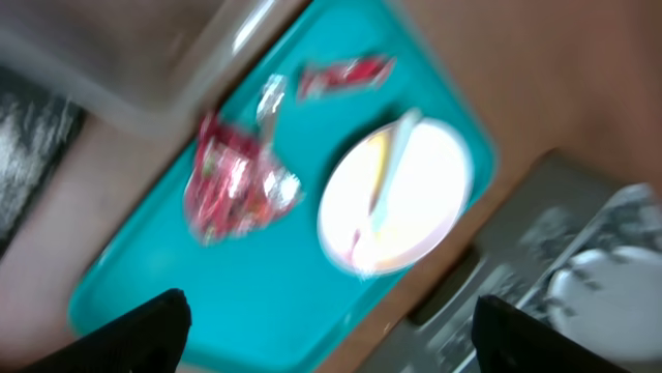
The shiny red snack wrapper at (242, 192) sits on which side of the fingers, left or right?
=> The answer is left.
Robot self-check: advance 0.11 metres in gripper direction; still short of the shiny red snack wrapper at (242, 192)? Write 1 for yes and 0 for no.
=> 1
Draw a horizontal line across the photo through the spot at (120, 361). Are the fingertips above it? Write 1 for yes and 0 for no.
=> 1.
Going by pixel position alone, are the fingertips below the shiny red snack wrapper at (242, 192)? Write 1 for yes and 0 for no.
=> 1.
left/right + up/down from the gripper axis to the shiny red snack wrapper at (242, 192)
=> It's 0.077 metres to the left and 0.059 metres down.
